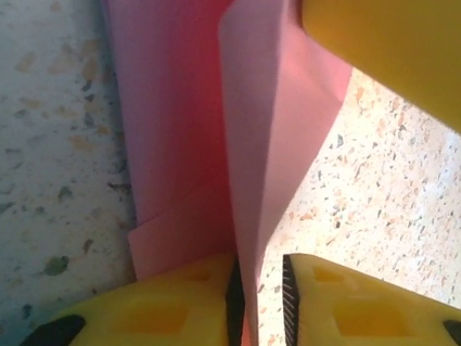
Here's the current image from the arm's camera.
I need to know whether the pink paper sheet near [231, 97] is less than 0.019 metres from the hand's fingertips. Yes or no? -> No.
